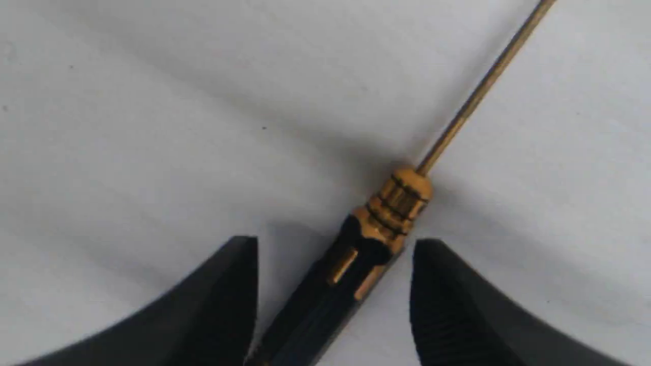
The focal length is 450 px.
Prompt: Let me know the depth of the screwdriver at [391, 208].
Response: approx. 12.3 centimetres

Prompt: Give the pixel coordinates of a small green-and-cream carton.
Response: This photo doesn't show any small green-and-cream carton.

